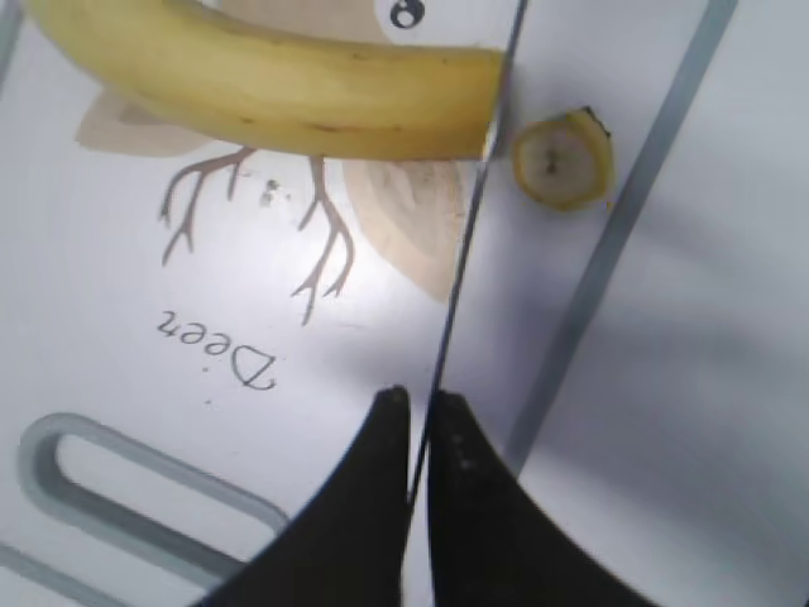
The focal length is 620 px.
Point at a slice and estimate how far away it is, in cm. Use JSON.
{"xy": [561, 159], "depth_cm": 21.1}
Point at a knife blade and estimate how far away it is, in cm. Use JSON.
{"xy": [468, 238], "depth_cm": 21.8}
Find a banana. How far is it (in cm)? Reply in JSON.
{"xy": [266, 82], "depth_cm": 17.5}
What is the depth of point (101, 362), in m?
0.236
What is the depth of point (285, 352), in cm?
22.9
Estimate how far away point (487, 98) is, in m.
0.175
